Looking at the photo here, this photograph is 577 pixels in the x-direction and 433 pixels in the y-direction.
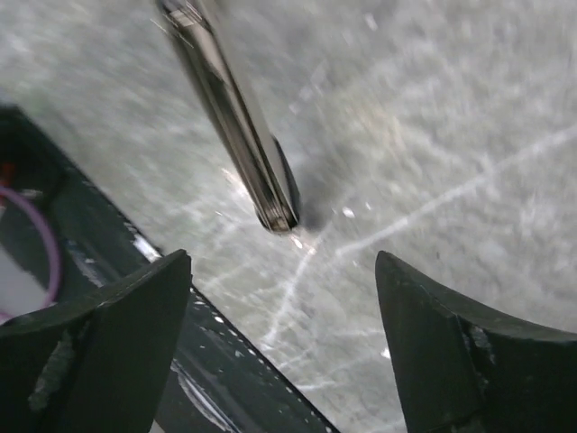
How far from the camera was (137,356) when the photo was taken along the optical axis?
101 mm

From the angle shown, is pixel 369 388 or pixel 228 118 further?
pixel 369 388

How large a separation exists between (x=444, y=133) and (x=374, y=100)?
0.056 metres

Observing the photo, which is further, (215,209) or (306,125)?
(215,209)

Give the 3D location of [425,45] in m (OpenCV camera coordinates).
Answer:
(0.093, -0.120, 0.250)

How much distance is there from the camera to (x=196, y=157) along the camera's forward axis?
308 mm

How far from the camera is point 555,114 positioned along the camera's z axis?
0.739 ft

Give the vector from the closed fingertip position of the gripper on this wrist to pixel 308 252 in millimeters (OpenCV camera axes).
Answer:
(16, 11, 127)

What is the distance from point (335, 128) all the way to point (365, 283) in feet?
0.389

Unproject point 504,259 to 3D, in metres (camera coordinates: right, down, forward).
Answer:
(0.139, 0.030, 0.234)

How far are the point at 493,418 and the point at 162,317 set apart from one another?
0.097 m

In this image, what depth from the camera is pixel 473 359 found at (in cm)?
6.8

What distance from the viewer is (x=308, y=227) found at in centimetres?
27.7

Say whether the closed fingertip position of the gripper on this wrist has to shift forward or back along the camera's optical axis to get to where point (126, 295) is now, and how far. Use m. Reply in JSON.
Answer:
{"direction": "back", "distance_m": 0.055}

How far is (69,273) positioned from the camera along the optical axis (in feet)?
1.141

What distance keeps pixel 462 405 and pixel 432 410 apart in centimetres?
1.9

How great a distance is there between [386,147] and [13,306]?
1.354 feet

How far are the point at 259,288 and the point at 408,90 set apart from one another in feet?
0.620

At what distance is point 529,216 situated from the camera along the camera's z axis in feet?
0.753

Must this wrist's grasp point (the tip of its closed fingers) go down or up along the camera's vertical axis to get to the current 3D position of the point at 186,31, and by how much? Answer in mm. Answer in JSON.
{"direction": "up", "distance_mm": 94}

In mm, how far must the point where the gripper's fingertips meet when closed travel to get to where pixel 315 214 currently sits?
129

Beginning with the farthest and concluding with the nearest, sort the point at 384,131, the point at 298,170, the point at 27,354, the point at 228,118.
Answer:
1. the point at 298,170
2. the point at 384,131
3. the point at 228,118
4. the point at 27,354

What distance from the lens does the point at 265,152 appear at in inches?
7.70

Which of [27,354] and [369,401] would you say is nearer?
[27,354]

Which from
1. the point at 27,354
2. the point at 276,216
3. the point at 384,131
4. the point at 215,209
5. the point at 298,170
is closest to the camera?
the point at 27,354

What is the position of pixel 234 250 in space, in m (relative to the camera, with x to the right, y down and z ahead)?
(-0.050, 0.030, 0.297)

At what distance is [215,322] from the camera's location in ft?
0.987
